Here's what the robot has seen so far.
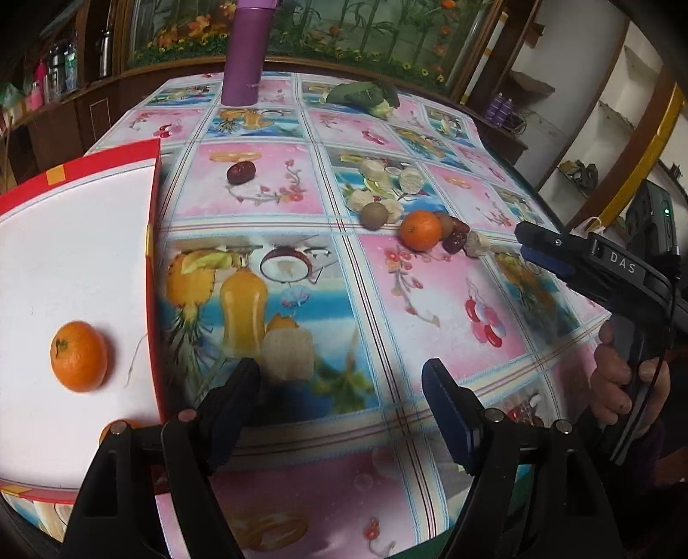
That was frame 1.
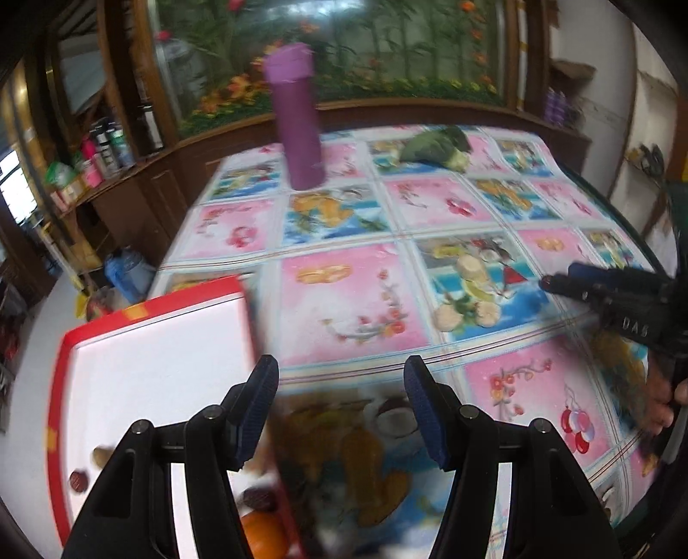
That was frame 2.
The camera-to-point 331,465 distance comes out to 15.0cm.
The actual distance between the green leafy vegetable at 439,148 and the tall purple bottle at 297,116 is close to 23.9cm.
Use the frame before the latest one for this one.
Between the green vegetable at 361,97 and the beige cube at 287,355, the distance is 47.2cm.
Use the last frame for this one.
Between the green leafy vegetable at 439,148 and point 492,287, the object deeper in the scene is the green leafy vegetable at 439,148.
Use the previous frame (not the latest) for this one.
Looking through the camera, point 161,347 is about 11.8cm away.
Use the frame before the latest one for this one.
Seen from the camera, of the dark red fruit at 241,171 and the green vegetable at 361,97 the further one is the green vegetable.
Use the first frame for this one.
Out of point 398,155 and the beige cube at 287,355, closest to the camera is the beige cube at 287,355.
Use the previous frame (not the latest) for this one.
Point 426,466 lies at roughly 11.6cm from the camera.
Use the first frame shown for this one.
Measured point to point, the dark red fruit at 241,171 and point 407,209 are 16.1cm apart.
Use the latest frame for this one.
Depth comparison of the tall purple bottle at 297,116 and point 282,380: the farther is the tall purple bottle at 297,116.
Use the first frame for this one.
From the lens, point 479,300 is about 20.1cm away.
